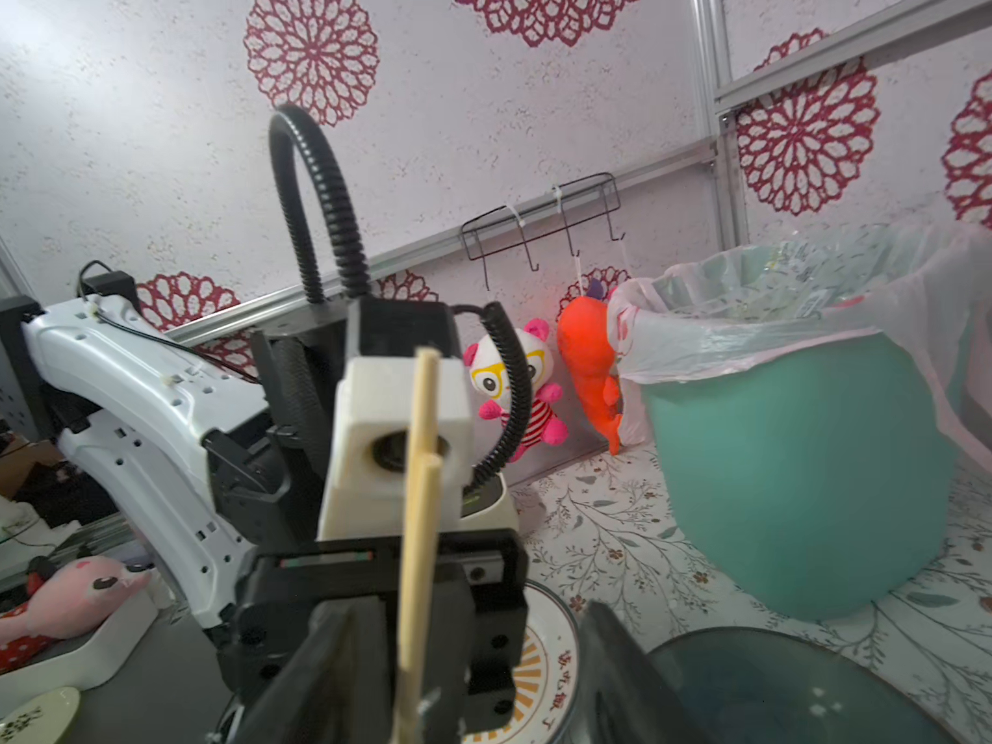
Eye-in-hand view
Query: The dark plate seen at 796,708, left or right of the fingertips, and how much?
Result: The side offset from the fingertips to the dark plate seen at 796,708 works out to 0.231 metres to the right.
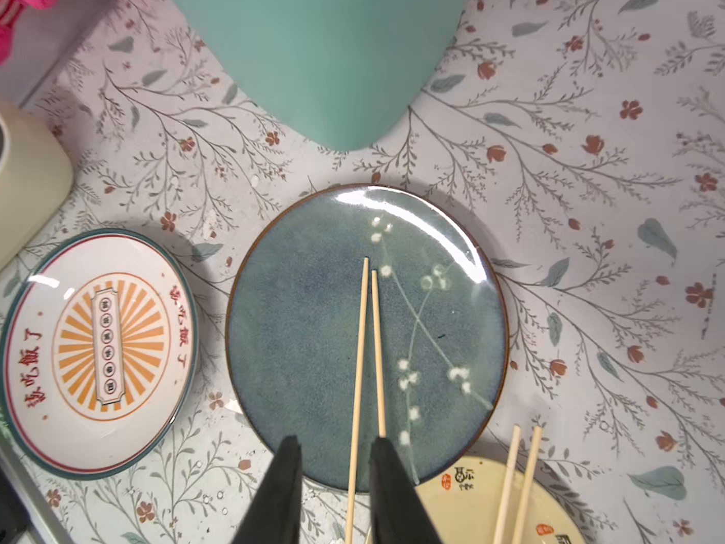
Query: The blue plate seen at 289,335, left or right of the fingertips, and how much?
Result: The side offset from the fingertips to the blue plate seen at 289,335 works out to 0.040 metres to the left.
